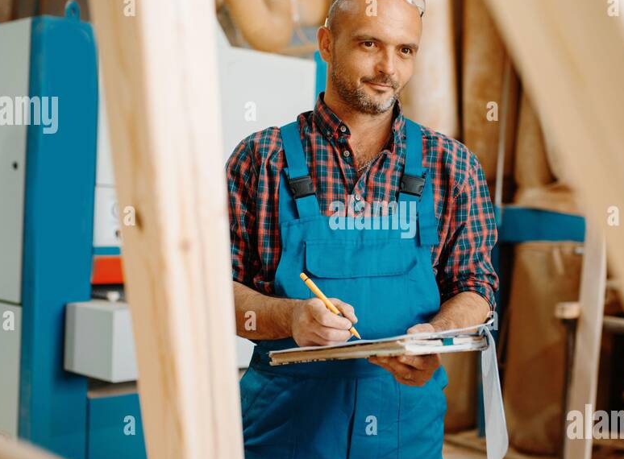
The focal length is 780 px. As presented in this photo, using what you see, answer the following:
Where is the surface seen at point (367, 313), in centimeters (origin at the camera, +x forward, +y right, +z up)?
(181, 13, -20)

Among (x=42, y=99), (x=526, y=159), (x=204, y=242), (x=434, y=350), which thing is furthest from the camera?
(x=526, y=159)

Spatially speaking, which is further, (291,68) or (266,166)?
(291,68)

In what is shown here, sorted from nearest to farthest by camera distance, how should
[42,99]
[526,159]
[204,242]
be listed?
[204,242] → [42,99] → [526,159]

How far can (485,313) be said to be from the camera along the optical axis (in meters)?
1.82

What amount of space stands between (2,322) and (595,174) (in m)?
3.01

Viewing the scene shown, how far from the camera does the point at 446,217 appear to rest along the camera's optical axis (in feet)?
6.26

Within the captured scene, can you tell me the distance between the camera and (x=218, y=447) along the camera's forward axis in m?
0.78

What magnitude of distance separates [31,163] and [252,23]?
7.92 ft

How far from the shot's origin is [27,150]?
2977 mm

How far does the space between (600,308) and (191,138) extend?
10.1ft

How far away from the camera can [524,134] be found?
4.56m

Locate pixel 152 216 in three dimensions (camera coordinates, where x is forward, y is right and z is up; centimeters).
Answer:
(73, -15, 1)

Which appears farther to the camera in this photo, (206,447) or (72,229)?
(72,229)

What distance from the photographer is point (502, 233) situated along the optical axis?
454 cm

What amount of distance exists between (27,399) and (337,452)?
1.65m

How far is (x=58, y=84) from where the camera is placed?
2.95 metres

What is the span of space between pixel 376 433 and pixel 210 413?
104 cm

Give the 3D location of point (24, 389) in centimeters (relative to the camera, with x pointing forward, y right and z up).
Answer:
(297, -106, -60)

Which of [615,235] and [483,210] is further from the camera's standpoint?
[483,210]

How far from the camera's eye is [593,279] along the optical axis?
3.45 m

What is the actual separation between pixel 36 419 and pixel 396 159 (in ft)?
6.02

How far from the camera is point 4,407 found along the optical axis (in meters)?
3.08
